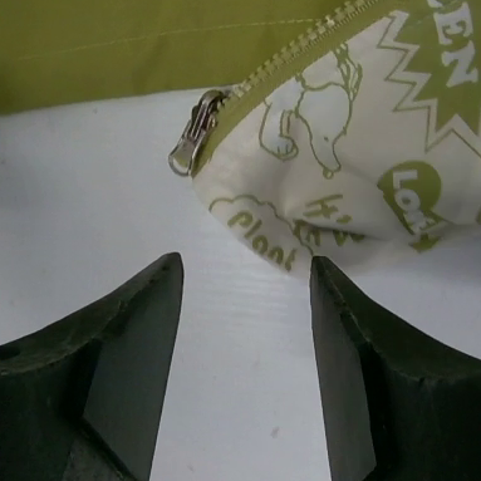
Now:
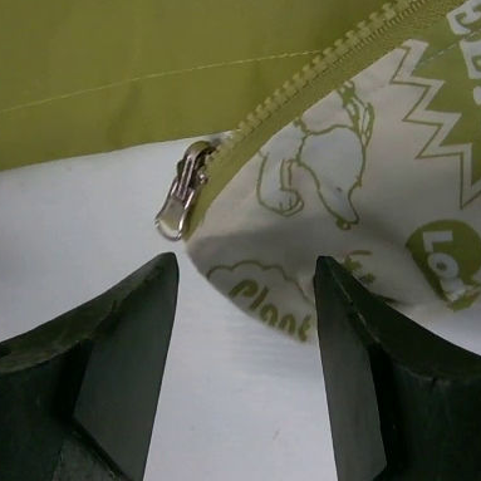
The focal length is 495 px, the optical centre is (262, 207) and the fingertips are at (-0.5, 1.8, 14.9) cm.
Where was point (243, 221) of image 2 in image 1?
[245, 162]
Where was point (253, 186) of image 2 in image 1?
[256, 131]
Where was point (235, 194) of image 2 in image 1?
[240, 137]
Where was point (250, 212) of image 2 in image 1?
[252, 154]
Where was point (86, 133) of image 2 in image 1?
[116, 78]
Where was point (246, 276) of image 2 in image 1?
[244, 208]
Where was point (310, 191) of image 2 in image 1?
[304, 140]
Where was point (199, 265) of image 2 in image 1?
[202, 199]
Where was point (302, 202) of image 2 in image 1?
[296, 149]
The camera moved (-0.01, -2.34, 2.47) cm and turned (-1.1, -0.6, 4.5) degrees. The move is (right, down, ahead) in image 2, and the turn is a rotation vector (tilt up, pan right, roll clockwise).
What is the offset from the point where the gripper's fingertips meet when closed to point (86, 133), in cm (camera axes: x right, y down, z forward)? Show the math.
Same point in image 1: (116, 78)
Lens distortion: small
Corrected for the turn = (116, 78) rotated by (1.1, 0.6, -4.5) degrees = (111, 80)
Parallax in y = 80 − 133 = -53 px
Pixels from centre = 80 − 207 = -127 px
Depth = (focal length × move down − pixels from centre × move ahead) / parallax = (495 × (-2.34) − (-127) × 2.47) / (-53) = (-1158.3 − (-313.69)) / (-53) = -844.61 / (-53) = 15.9 cm
Right of the camera = (x − centre x) × depth / focal length = (86 − 262) × 15.9 / 495 = -5.7 cm
Down from the camera = (y − centre y) × depth / focal length = (133 − 207) × 15.9 / 495 = -2.4 cm
From the fingertips = (right, down, depth) − fingertips = (-5.7, -2.4, 15.9) − (-0.5, 1.8, 14.9) = (-5.2, -4.2, 1.0) cm
Would the fingertips close on that exact spot? no
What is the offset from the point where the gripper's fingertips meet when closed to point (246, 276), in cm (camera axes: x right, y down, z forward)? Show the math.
Same point in image 1: (244, 208)
Lens distortion: small
Corrected for the turn = (244, 208) rotated by (1.1, 0.6, -4.5) degrees = (249, 200)
Parallax in y = 200 − 276 = -76 px
Pixels from centre = 200 − 207 = -7 px
Depth = (focal length × move down − pixels from centre × move ahead) / parallax = (495 × (-2.34) − (-7) × 2.47) / (-76) = (-1158.3 − (-17.29)) / (-76) = -1141.01 / (-76) = 15.0 cm
Right of the camera = (x − centre x) × depth / focal length = (246 − 262) × 15.0 / 495 = -0.5 cm
Down from the camera = (y − centre y) × depth / focal length = (276 − 207) × 15.0 / 495 = 2.1 cm
From the fingertips = (right, down, depth) − fingertips = (-0.5, 2.1, 15.0) − (-0.5, 1.8, 14.9) = (0.0, 0.3, 0.1) cm
Would the fingertips close on that exact spot? yes
